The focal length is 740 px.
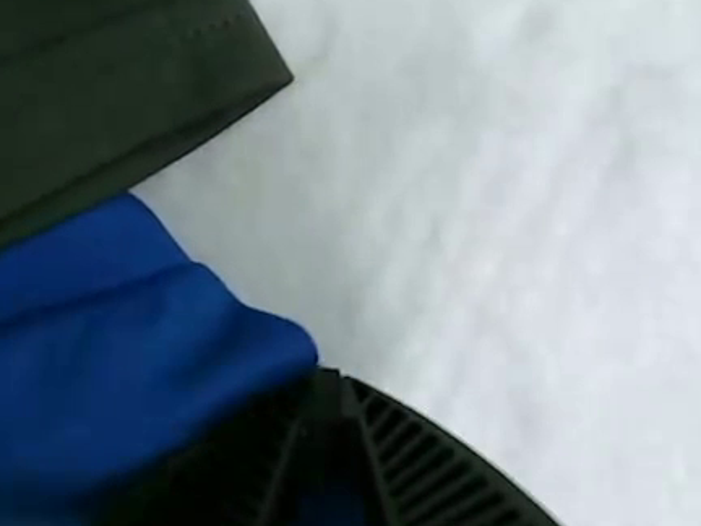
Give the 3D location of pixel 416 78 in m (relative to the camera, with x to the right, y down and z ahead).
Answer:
(0.011, -0.030, 0.121)

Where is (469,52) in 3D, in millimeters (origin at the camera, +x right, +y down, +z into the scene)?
(19, -34, 120)

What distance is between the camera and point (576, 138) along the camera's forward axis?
0.400 ft

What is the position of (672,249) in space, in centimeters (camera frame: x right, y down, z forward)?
(5.4, -0.2, 12.4)

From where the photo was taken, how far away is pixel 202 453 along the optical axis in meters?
0.104

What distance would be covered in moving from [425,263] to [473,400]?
26 millimetres

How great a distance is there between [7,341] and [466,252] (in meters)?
0.072

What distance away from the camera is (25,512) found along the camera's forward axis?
4.04 inches

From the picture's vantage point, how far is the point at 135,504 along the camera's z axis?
3.70 inches

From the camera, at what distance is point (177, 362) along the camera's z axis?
0.111m

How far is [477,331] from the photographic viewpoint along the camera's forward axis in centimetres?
12.8

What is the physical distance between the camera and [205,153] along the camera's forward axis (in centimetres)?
12.4

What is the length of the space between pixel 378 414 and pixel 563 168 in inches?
2.00

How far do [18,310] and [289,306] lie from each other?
43 millimetres

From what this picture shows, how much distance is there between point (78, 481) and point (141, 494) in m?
0.014

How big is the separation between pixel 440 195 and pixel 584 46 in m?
0.033

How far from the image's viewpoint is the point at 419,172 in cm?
12.4

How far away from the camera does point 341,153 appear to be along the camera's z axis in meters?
0.124
